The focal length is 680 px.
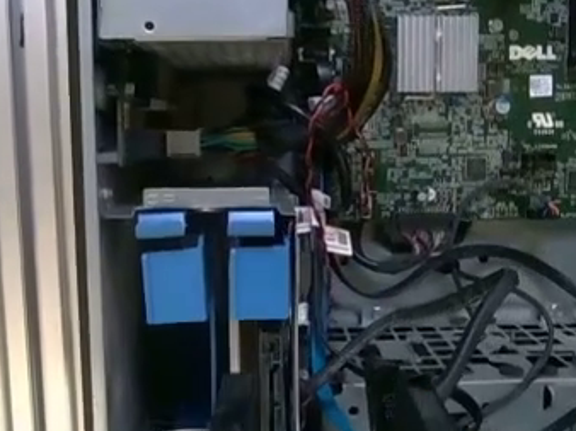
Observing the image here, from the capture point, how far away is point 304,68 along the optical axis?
1.164ft

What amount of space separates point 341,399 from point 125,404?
0.095 m

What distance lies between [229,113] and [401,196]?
10.6 cm

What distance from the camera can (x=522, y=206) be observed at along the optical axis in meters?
0.384

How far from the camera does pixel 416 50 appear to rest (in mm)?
362

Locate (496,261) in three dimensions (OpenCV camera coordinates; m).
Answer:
(0.122, 0.027, 0.400)

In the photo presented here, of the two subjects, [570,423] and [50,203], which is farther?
[50,203]

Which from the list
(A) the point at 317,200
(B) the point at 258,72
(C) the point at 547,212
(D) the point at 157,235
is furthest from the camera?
(C) the point at 547,212

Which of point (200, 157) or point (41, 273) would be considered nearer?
point (200, 157)

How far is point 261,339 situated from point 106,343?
55 millimetres

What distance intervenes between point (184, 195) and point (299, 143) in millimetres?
93

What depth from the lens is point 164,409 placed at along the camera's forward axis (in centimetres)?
32.6

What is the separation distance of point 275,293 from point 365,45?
0.125 m

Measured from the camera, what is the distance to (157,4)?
21.5 cm

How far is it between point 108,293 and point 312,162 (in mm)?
123

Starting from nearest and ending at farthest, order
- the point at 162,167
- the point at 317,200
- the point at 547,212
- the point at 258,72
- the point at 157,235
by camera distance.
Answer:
the point at 157,235 < the point at 162,167 < the point at 317,200 < the point at 258,72 < the point at 547,212

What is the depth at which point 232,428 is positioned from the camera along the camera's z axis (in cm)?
12.3

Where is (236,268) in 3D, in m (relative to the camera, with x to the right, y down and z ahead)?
(-0.018, 0.018, 0.237)

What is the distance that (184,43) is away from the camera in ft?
0.748

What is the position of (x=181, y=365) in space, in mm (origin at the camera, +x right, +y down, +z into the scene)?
(-53, 74, 337)

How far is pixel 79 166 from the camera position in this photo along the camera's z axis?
0.218 meters

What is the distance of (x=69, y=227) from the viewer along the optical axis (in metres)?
0.382

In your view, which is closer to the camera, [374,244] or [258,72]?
[258,72]
